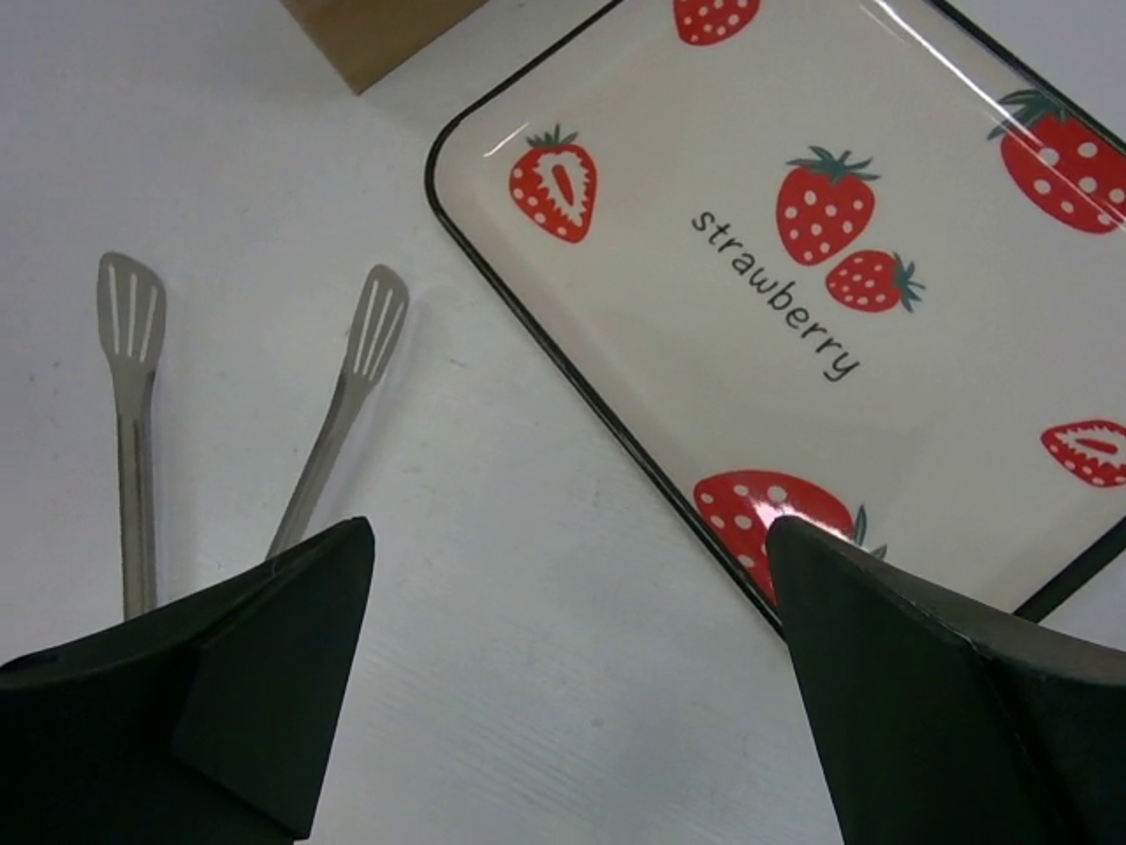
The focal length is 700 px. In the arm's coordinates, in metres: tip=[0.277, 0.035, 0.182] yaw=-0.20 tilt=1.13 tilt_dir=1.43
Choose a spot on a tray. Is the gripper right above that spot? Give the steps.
Tray: pixel (806, 236)
Spot straight below the gripper: (623, 564)
Gap right in the picture ≈ 0.092 m
Gap up in the picture ≈ 0.155 m
Picture right, in the arm's axes = (cos(yaw), sin(yaw)) = (cos(-0.20), sin(-0.20)) = (0.980, -0.199)
Picture up, in the arm's axes = (-sin(yaw), cos(yaw)) = (0.199, 0.980)
Move = gap right * picture right + gap up * picture up = 0.092 * (0.980, -0.199) + 0.155 * (0.199, 0.980) = (0.121, 0.134) m
New position = tip + move = (0.277, 0.035) + (0.121, 0.134) = (0.398, 0.169) m
Length of the move = sqrt(0.121^2 + 0.134^2) = 0.181 m
Lined up (within 0.02 m)? 0.181 >= 0.02, so no
